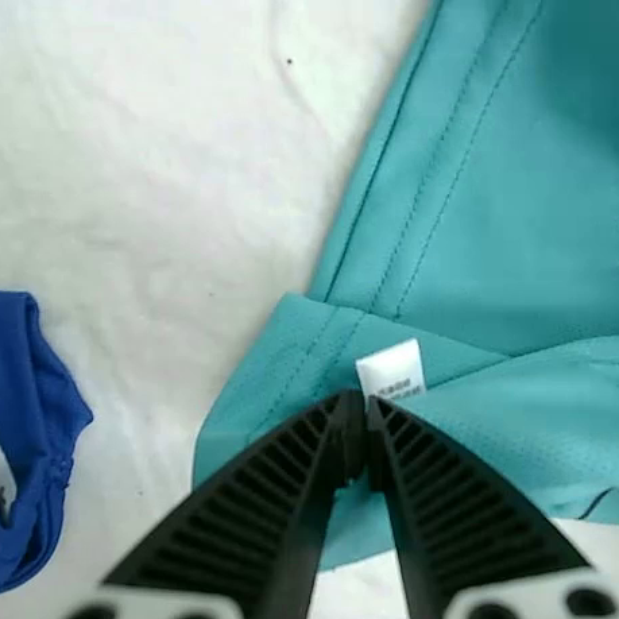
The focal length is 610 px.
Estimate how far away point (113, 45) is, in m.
0.14
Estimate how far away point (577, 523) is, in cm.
18.7
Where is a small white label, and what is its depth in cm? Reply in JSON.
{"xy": [391, 371], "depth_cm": 15.8}
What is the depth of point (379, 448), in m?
0.12
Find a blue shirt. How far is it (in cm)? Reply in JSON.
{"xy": [18, 432], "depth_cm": 16.6}
